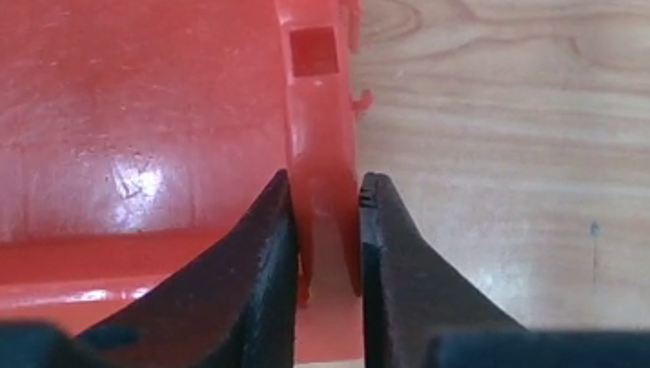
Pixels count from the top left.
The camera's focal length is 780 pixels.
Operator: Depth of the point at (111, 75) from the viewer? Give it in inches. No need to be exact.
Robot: 8 inches
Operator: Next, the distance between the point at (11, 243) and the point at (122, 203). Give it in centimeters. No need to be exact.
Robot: 3 centimeters
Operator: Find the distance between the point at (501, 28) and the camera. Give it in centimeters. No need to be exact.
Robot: 20 centimeters
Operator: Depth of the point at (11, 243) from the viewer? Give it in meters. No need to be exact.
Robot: 0.20 meters
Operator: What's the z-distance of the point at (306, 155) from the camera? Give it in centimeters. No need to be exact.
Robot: 12 centimeters
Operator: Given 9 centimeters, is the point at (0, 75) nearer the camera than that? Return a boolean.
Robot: false
